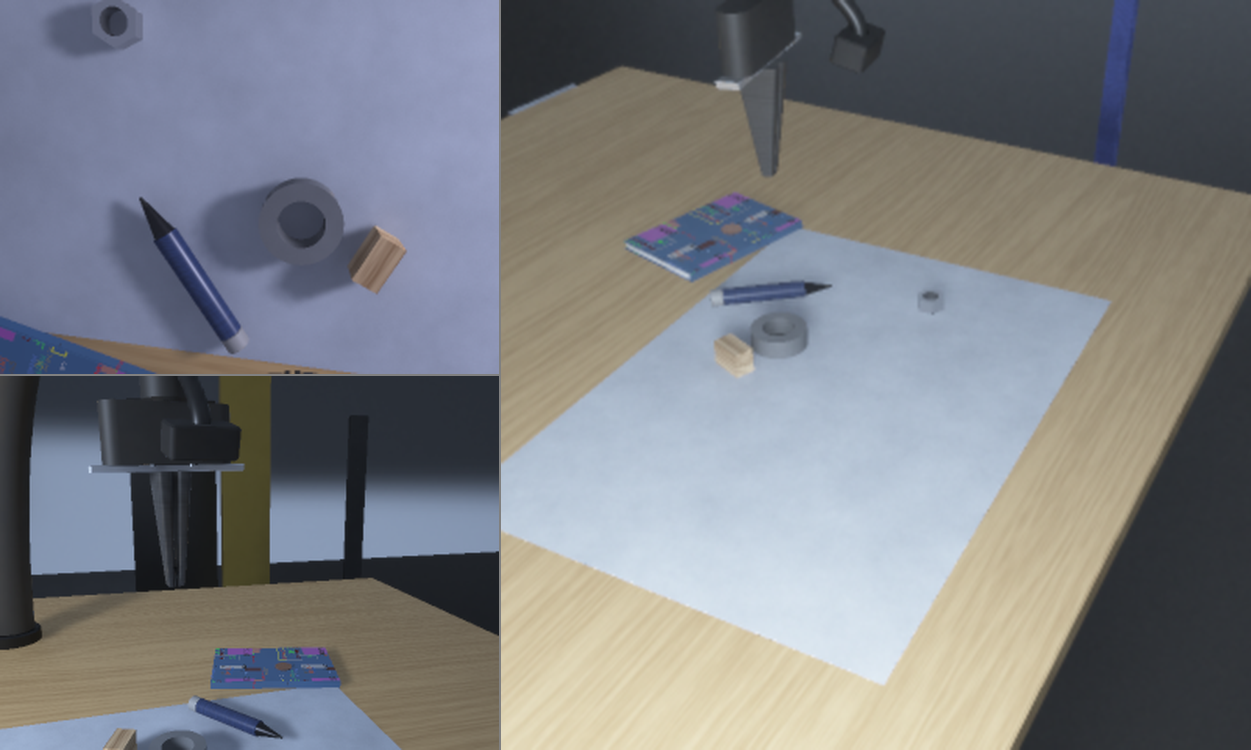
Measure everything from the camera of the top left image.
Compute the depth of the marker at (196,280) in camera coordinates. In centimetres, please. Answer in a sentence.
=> From where the picture was taken, the marker at (196,280) is about 29.8 centimetres away.
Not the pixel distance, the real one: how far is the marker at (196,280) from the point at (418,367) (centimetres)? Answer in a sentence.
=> Measured point to point, the marker at (196,280) and the point at (418,367) are 18.0 centimetres apart.
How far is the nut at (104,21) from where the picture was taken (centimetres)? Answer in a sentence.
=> The camera is separated from the nut at (104,21) by 27.9 centimetres.
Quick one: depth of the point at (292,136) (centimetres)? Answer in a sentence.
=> The point at (292,136) appears at a camera distance of 28.7 centimetres.
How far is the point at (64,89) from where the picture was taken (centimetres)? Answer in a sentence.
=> The range from the camera to the point at (64,89) is 29.8 centimetres.
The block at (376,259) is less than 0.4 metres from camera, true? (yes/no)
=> Yes.
